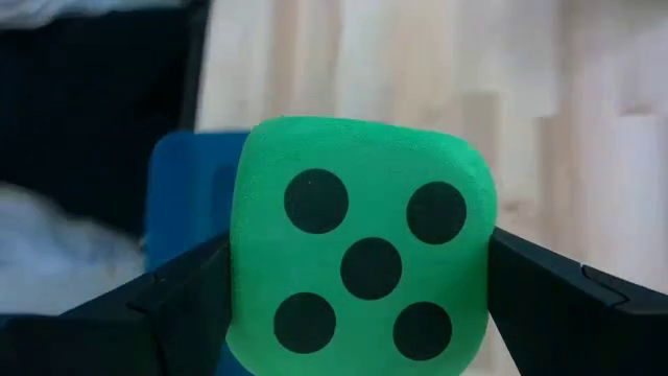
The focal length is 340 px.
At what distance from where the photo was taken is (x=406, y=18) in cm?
30.0

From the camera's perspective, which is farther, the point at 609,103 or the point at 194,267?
the point at 609,103

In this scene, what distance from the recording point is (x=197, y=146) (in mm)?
276

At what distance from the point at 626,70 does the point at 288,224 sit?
30.2cm

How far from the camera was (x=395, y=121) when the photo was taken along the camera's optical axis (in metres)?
0.291

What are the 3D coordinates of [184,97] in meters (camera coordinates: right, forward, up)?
(-0.150, 0.345, 0.090)

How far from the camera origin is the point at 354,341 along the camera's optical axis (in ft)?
0.302

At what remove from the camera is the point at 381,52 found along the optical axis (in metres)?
0.301

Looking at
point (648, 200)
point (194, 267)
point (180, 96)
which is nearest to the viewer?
point (194, 267)

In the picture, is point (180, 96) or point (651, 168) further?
point (180, 96)

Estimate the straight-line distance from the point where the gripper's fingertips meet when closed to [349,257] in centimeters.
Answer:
2.0

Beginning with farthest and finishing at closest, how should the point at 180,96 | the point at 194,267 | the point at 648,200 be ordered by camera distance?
1. the point at 180,96
2. the point at 648,200
3. the point at 194,267

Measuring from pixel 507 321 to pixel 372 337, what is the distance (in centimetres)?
3.5

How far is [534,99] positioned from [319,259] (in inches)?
10.10

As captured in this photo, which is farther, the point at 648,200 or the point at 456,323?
the point at 648,200

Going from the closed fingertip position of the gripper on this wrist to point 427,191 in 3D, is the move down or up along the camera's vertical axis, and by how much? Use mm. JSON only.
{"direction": "up", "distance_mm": 17}

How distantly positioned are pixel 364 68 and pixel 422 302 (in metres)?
0.251

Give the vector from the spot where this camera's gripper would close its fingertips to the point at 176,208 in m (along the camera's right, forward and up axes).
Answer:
(-0.137, 0.168, 0.000)

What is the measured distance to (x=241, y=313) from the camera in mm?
91

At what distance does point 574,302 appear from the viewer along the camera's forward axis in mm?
65

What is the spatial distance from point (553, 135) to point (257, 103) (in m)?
0.253

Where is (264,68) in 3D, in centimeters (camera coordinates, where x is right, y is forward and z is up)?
(-6.5, 32.6, 11.3)

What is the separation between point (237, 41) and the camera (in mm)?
337

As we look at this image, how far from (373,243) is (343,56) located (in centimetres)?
25.6

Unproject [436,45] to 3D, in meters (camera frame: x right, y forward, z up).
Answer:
(0.090, 0.290, 0.120)

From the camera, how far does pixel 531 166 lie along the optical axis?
0.860 feet

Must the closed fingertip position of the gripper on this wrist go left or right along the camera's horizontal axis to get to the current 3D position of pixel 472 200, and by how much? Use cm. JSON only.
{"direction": "right", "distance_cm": 2.7}
